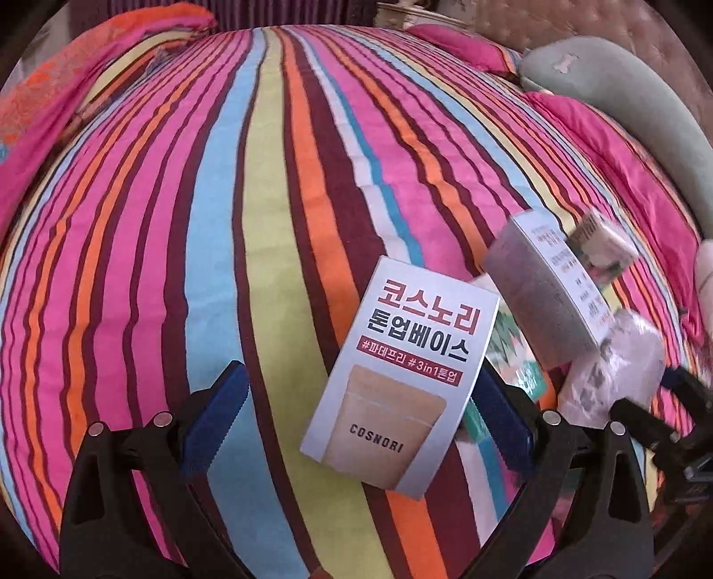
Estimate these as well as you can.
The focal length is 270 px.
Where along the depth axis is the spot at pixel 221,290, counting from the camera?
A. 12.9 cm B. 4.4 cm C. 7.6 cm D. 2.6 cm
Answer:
A.
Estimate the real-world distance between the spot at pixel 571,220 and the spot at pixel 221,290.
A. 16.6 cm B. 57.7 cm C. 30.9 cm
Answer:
C.
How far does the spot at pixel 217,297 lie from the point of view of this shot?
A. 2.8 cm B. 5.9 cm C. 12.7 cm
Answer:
C.
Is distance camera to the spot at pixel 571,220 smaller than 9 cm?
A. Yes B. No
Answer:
B.
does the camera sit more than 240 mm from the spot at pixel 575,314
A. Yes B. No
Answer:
B.
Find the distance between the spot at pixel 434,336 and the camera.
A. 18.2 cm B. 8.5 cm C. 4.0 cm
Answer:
B.
